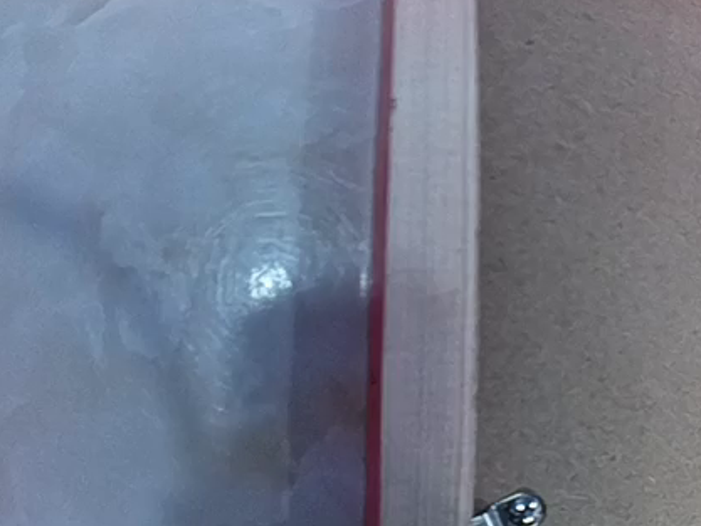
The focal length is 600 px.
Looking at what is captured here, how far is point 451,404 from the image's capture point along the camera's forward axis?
3.58 inches

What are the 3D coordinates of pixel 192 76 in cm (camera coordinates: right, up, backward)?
(-3.2, 3.7, -11.2)

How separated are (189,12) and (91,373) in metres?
0.075

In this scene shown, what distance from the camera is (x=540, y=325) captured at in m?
0.103

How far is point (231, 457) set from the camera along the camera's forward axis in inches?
4.07

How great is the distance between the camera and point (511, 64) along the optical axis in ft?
0.356

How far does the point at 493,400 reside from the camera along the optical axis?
0.101 meters

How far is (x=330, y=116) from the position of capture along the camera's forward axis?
0.113 metres

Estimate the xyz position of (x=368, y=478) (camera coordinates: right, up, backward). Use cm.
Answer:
(0.3, -3.9, -10.2)

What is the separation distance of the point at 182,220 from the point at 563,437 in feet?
0.267

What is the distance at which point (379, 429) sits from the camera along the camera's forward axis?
92mm

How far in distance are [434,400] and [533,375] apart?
0.91 inches

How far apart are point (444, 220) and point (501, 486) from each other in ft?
0.161

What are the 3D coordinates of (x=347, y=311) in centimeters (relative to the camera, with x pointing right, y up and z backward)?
(-0.1, -0.9, -10.9)

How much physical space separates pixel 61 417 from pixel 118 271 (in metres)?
0.030

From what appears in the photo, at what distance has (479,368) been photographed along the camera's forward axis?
4.01 inches

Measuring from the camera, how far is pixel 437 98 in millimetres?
98

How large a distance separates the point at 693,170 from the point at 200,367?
0.106m
